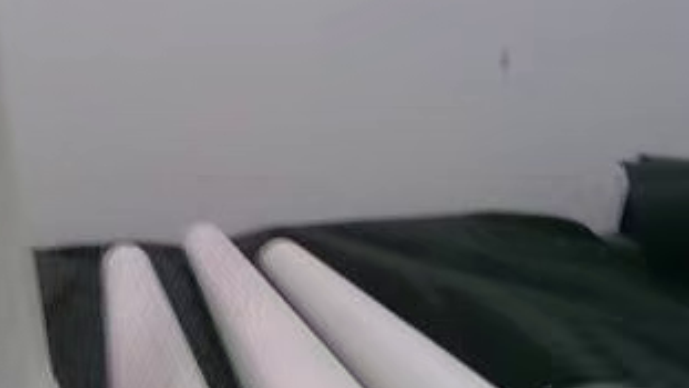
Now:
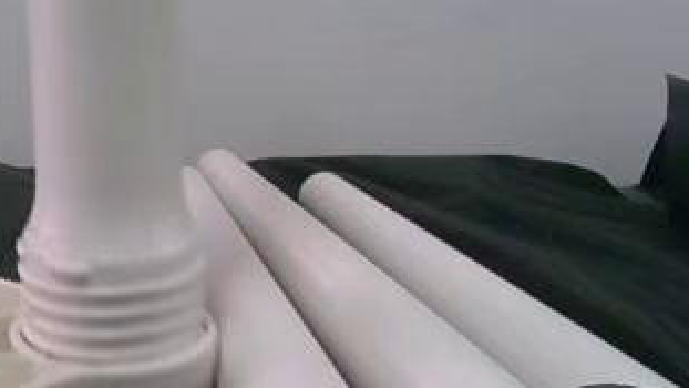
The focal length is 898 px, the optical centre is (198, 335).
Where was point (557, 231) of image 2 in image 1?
[544, 278]
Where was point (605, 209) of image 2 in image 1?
[587, 254]
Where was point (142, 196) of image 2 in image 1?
moved
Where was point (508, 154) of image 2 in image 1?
[493, 211]
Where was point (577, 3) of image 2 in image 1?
[542, 69]
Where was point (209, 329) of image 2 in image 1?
moved
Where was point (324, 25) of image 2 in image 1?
[311, 106]
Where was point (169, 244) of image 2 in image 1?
moved
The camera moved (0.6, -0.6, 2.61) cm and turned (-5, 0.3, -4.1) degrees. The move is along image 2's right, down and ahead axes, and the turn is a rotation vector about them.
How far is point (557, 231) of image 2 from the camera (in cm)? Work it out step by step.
Same point in image 1: (544, 278)
Lens distortion: small
With the camera's turn undone = (544, 278) rotated by (5, -0.3, 4.1) degrees = (547, 224)
Disparity in x = 547 − 557 = -10 px
Pixels from centre = 547 − 198 = 349 px
Depth = (focal length × move right − pixels from centre × move ahead) ÷ disparity = (898 × 0.6 − 349 × 2.61) ÷ (-10) = (538.8 − 910.89) ÷ (-10) = -372.09 ÷ (-10) = 37.2 cm
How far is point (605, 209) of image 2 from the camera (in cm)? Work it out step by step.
Same point in image 1: (587, 254)
Lens distortion: small
With the camera's turn undone = (587, 254) rotated by (5, -0.3, 4.1) degrees = (593, 203)
Disparity in x = 593 − 605 = -12 px
Pixels from centre = 593 − 198 = 395 px
Depth = (focal length × move right − pixels from centre × move ahead) ÷ disparity = (898 × 0.6 − 395 × 2.61) ÷ (-12) = (538.8 − 1030.95) ÷ (-12) = -492.15 ÷ (-12) = 41.0 cm
